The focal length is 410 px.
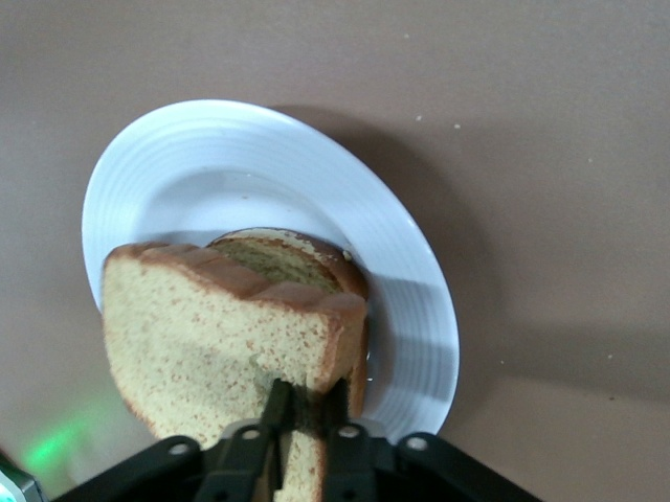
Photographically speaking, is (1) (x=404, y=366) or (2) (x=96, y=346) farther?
(2) (x=96, y=346)

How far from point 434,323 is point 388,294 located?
2.2cm

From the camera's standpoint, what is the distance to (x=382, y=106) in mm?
172

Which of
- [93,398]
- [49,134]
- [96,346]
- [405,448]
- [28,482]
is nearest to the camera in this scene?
[405,448]

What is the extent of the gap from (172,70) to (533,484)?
0.29 metres

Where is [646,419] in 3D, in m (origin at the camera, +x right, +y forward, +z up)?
(0.136, 0.177, -0.074)

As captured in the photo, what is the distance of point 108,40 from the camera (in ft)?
0.70

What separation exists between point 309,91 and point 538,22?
0.09 meters

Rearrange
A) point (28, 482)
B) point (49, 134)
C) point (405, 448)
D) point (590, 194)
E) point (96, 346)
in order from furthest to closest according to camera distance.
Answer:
point (28, 482), point (96, 346), point (49, 134), point (590, 194), point (405, 448)

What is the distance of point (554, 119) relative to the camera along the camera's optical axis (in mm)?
149

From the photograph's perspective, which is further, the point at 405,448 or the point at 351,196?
the point at 351,196

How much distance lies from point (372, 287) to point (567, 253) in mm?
81

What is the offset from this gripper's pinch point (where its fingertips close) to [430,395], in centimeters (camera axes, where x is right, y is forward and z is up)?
(5.2, 1.4, -0.3)

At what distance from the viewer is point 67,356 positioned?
35.8 centimetres

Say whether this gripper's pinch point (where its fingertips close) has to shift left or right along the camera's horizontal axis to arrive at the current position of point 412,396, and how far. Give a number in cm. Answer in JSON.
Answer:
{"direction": "right", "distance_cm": 4.5}

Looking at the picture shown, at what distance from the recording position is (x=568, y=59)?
0.462 ft

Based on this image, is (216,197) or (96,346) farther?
(96,346)

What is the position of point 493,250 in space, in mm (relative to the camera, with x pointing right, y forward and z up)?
(68, 176, 1)

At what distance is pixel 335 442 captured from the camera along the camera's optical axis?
0.11 metres

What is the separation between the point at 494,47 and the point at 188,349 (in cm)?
17.2

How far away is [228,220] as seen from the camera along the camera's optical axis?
210 millimetres

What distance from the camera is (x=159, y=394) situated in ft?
0.62

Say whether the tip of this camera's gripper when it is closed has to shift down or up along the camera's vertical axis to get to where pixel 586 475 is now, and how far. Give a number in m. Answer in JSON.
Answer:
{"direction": "down", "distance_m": 0.051}

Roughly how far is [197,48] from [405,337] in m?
0.17

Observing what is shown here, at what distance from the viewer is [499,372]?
197 mm

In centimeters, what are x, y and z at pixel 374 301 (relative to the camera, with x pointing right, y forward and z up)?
(1.6, 17.8, -2.2)

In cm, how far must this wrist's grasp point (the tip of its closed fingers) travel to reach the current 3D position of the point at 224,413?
3.9
